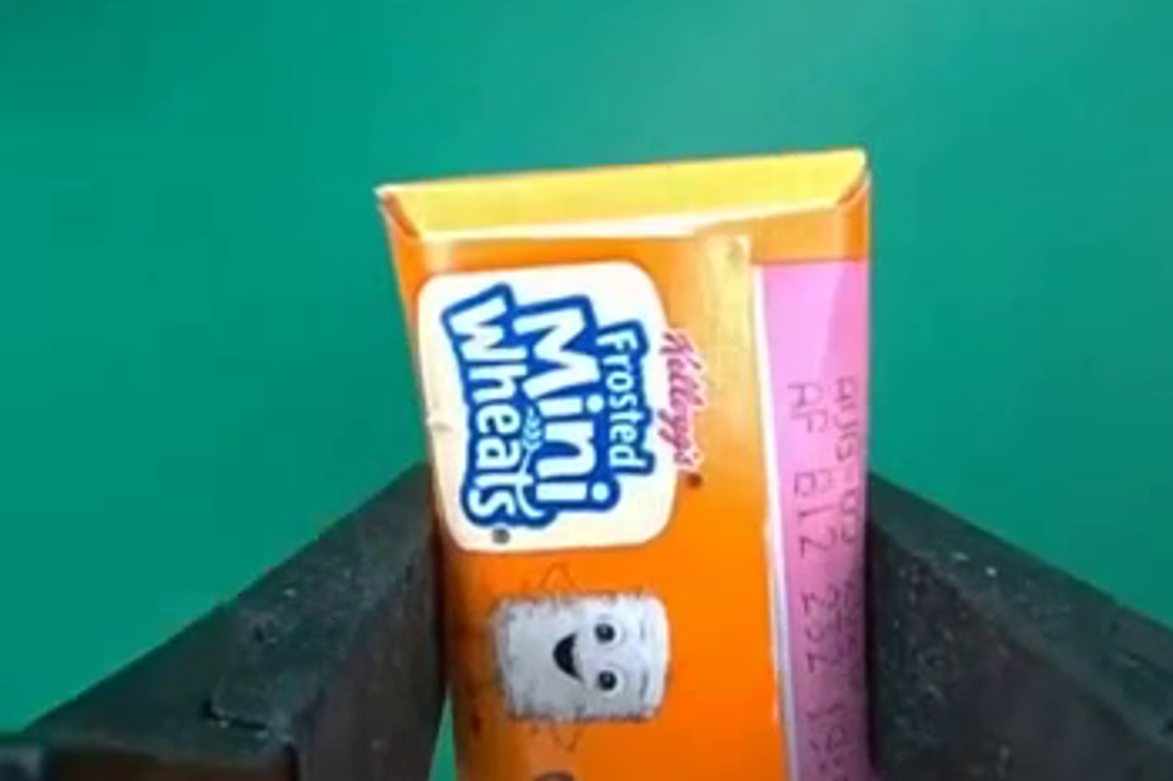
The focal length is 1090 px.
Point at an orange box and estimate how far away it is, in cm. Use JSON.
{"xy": [635, 296], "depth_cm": 8.4}
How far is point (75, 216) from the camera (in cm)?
29.1
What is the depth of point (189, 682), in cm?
6.3
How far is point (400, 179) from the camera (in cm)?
30.3
